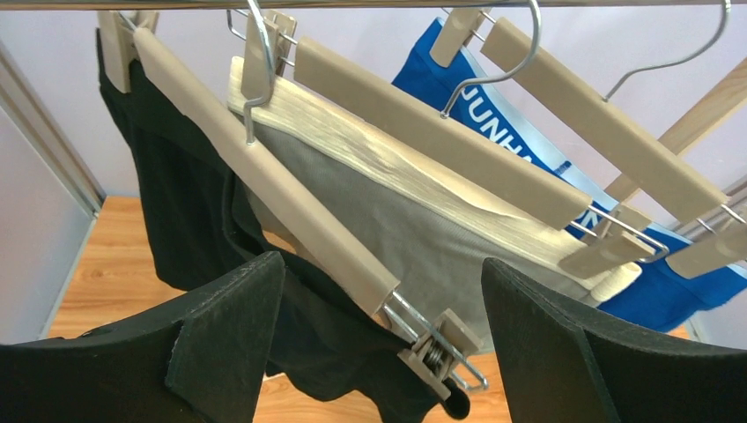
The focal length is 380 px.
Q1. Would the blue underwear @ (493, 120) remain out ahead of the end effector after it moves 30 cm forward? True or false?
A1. false

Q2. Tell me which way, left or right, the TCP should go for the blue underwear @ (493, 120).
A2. My answer: right.

